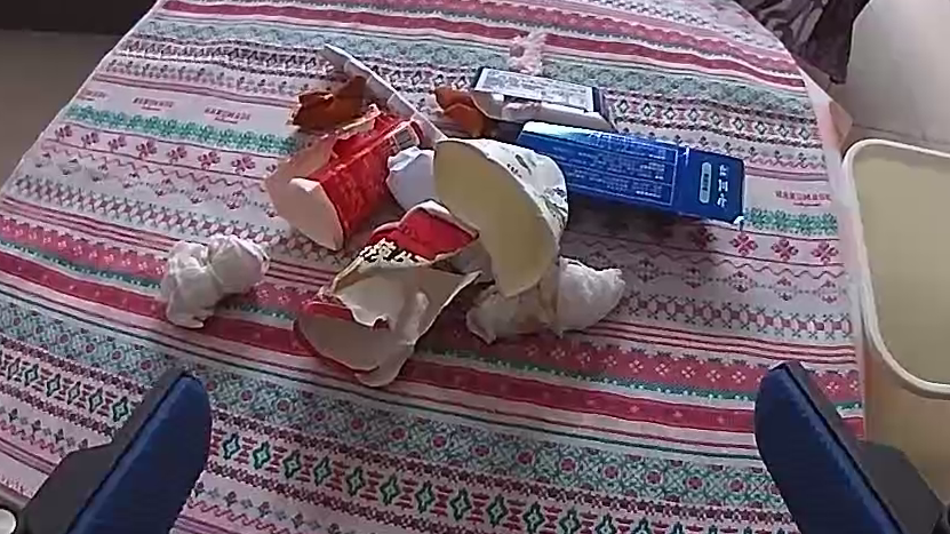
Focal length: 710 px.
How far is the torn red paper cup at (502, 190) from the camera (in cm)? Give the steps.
Real size ~ 7.2 cm
Edges: (468, 140), (553, 264)
Size in pixels = sqrt((553 - 468)**2 + (264 - 140)**2) = 150 px
Depth = focal length * real size / size in pixels = 710 * 7.2 / 150 = 34.1 cm
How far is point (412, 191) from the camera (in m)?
0.394
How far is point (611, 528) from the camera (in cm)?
30.5
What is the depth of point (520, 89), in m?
0.473
